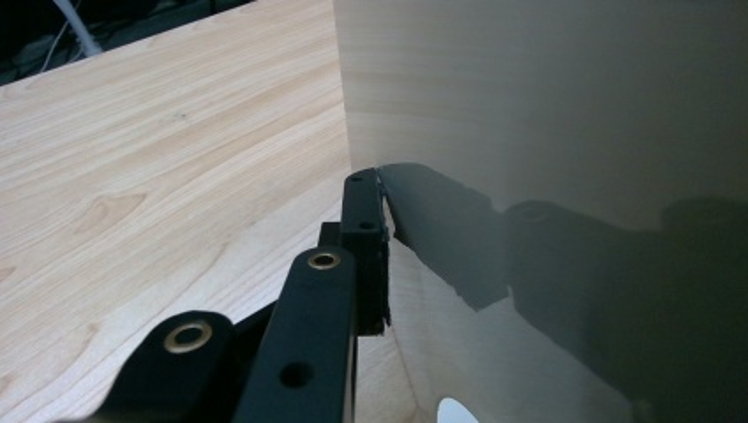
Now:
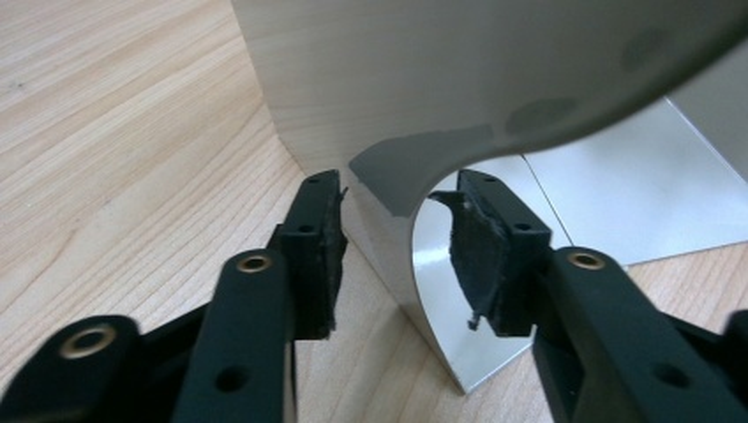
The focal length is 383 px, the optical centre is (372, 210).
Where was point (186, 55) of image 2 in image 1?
[315, 105]
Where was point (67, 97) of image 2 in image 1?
[219, 130]
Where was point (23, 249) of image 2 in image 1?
[187, 253]
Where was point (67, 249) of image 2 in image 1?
[221, 258]
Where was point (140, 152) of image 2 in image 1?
[279, 184]
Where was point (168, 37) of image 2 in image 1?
[300, 88]
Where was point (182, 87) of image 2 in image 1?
[313, 133]
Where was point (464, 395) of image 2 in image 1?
out of view
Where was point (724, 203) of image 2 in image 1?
out of view
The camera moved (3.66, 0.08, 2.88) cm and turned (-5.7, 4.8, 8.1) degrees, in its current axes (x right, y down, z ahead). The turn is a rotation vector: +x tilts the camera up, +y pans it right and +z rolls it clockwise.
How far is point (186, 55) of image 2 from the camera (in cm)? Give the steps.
Same point in image 1: (315, 105)
Lens distortion: small
Without the rotation = (315, 105) rotated by (5.7, -4.8, -8.1) degrees = (262, 73)
Parallax in x = 262 − 186 = 76 px
Pixels from centre = 262 − 372 = -110 px
Depth = (focal length × move right − pixels from centre × move ahead) ÷ parallax = (383 × 3.66 − (-110) × 2.88) ÷ 76 = (1401.78 − (-316.8)) ÷ 76 = 1718.58 ÷ 76 = 22.6 cm
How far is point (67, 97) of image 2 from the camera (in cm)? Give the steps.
Same point in image 1: (219, 130)
Lens distortion: small
Without the rotation = (219, 130) rotated by (5.7, -4.8, -8.1) degrees = (163, 112)
Parallax in x = 163 − 67 = 96 px
Pixels from centre = 163 − 372 = -209 px
Depth = (focal length × move right − pixels from centre × move ahead) ÷ parallax = (383 × 3.66 − (-209) × 2.88) ÷ 96 = (1401.78 − (-601.92)) ÷ 96 = 2003.7 ÷ 96 = 20.9 cm
